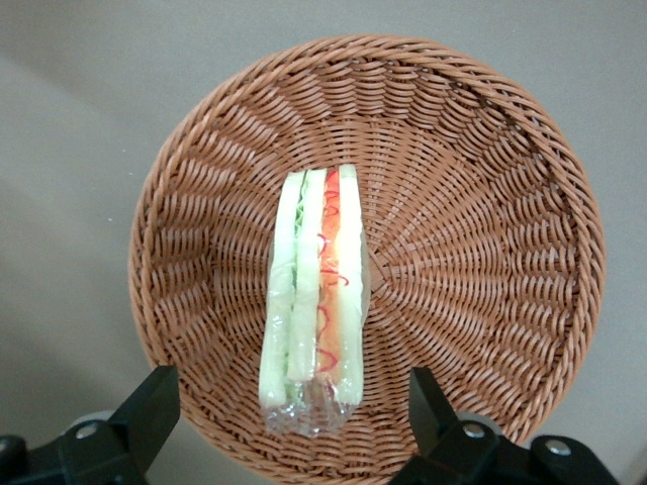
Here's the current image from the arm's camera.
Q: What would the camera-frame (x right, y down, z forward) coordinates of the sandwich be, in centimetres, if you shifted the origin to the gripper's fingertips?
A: (0.5, -2.5, 3.2)
